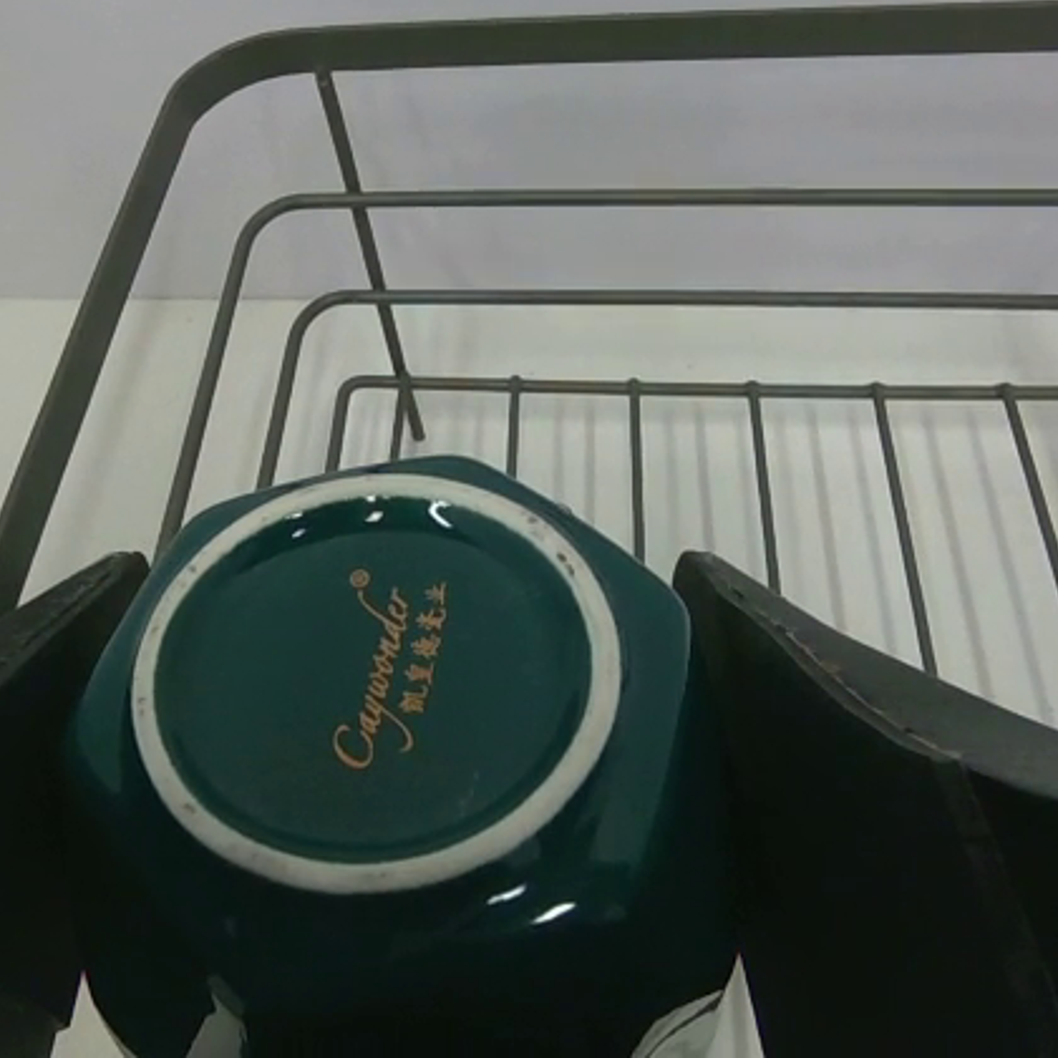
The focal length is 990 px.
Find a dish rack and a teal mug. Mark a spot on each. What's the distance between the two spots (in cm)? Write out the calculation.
Dish rack: pixel (396, 401), depth ≈ 28.8 cm
Teal mug: pixel (396, 767), depth ≈ 8.9 cm
Gap across the image ≈ 4.4 cm
Depth gap = 28.8 − 8.9 = 19.9 cm
Straight-line distance = √(gap across the image² + depth gap²) = √(4.4² + 19.9²) = 20.4 cm
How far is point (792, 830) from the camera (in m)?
0.103
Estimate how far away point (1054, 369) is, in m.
0.267
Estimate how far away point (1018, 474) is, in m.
0.250
